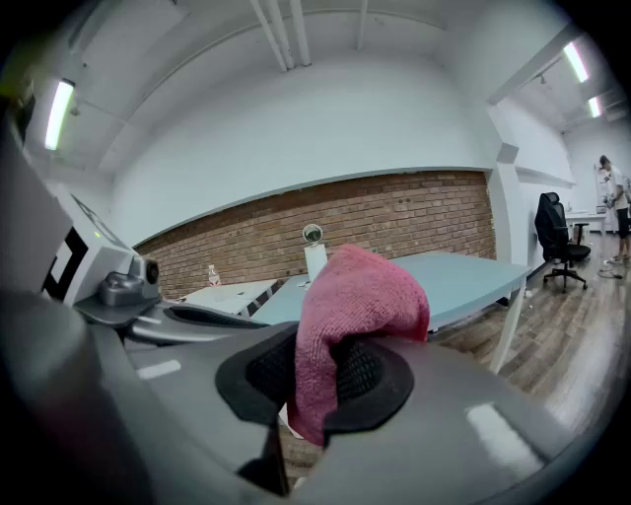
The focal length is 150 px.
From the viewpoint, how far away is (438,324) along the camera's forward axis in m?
0.327

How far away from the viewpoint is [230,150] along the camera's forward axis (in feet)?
3.394

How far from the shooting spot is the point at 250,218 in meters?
1.198

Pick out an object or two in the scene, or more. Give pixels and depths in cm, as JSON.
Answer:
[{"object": "pink cloth", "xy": [359, 295], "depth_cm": 8.2}]

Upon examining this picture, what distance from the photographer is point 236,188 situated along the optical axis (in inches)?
41.54

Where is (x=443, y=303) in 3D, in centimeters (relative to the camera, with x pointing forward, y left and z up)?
(36.2, -38.2, -16.8)

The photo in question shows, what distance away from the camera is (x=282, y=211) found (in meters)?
1.169

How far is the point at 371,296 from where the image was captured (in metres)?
0.080

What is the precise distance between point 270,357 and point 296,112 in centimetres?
149.6

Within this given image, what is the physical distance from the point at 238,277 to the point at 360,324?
1.410 meters

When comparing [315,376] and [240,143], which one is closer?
[315,376]

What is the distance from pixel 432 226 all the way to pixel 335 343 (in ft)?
4.574

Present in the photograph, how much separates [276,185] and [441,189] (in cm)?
138.8

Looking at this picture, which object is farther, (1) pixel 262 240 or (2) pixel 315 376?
(1) pixel 262 240

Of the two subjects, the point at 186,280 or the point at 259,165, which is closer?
the point at 259,165

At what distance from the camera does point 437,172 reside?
3.384 ft

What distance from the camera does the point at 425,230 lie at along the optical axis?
1.077 meters

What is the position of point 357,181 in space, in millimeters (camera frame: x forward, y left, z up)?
(1103, -307, 528)
